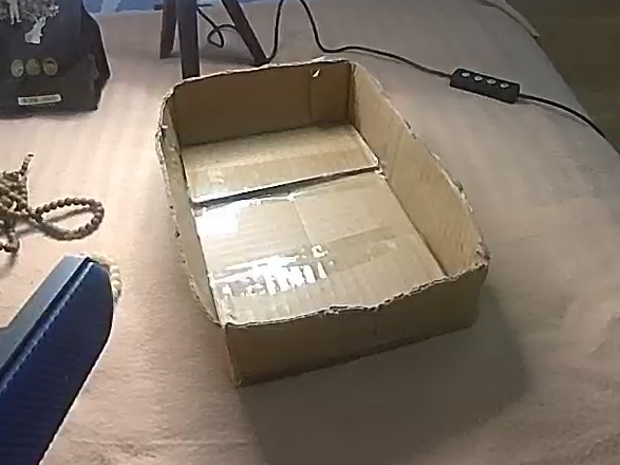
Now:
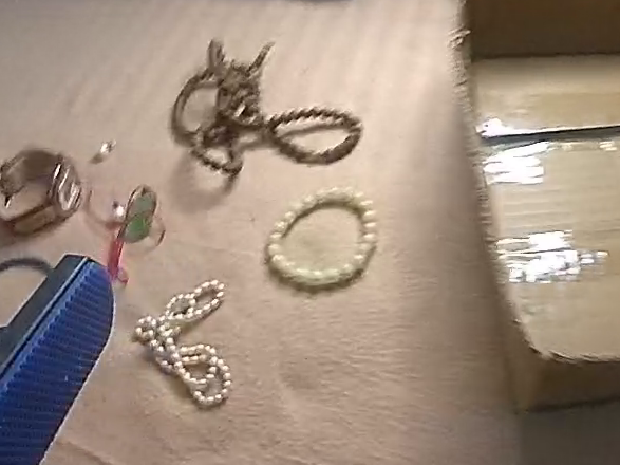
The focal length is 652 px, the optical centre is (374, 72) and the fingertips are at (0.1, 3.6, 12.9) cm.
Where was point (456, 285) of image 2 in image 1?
[181, 308]
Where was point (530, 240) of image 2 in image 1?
[232, 270]
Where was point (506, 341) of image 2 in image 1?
[220, 340]
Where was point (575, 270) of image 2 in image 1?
[268, 285]
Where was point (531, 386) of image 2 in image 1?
[242, 368]
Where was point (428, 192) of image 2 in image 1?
[155, 248]
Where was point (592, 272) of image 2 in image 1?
[281, 285]
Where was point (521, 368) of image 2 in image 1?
[233, 357]
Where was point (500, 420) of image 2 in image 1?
[224, 394]
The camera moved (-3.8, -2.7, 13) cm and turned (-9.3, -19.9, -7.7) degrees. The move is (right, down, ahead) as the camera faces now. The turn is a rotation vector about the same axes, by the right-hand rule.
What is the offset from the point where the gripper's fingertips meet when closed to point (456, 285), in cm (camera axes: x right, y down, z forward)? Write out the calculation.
Same point in image 1: (181, 308)
Lens distortion: too large to triangulate
Depth ≈ 30.9 cm
Right of the camera ≈ 4.1 cm
Down from the camera ≈ 10.6 cm
From the fingertips = (right, down, depth) − fingertips = (4.1, 10.6, 30.9) − (0.1, 3.6, 12.9) = (4.0, 7.0, 18.0) cm
If I closed now, would that point be between the fingertips? no
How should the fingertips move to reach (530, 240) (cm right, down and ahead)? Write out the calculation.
Same point in image 1: (232, 270)
Lens distortion: small
Without the rotation = (232, 270) rotated by (9.3, 19.9, 7.7) degrees = (445, 151)
Parallax in y = 151 − 240 = -89 px
Pixels from centre = 151 − 72 = 79 px
Depth = (focal length × move down − pixels from centre × move ahead) / parallax = (652 × (-2.7) − 79 × 13) / (-89) = (-1760.4 − 1027) / (-89) = -2787.4 / (-89) = 31.3 cm
Right of the camera ≈ 7.8 cm
Down from the camera ≈ 8.4 cm
From the fingertips = (right, down, depth) − fingertips = (7.8, 8.4, 31.3) − (0.1, 3.6, 12.9) = (7.7, 4.8, 18.4) cm
If I closed now, would that point be between the fingertips? no
